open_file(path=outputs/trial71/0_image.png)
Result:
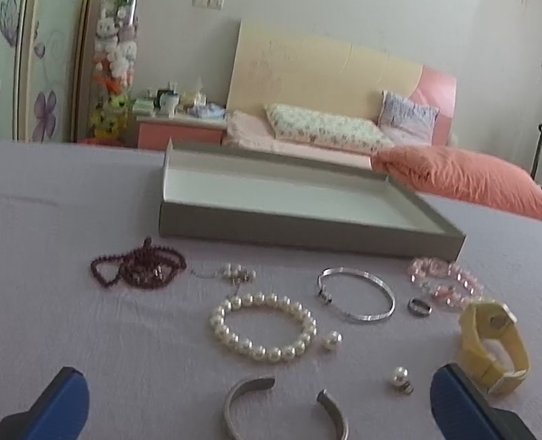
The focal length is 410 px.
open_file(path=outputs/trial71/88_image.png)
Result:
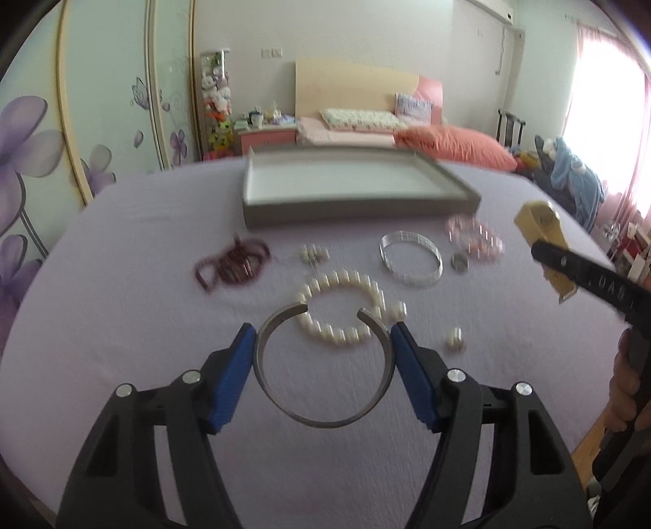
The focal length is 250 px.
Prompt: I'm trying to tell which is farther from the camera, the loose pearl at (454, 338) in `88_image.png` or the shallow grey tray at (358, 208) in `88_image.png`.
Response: The shallow grey tray

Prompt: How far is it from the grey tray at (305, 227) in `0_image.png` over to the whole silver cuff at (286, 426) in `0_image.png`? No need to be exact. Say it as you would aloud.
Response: Twenty-one centimetres

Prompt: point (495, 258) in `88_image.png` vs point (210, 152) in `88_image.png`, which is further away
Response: Point (210, 152) in `88_image.png`

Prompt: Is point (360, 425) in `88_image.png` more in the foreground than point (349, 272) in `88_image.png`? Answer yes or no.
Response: Yes

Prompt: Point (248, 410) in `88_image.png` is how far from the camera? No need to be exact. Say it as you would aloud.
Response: Fourteen centimetres

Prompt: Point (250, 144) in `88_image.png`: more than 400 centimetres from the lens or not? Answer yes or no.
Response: No

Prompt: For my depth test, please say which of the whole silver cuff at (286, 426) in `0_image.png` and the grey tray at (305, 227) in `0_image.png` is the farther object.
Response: The grey tray

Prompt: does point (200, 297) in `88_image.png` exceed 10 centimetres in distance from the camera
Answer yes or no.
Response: Yes

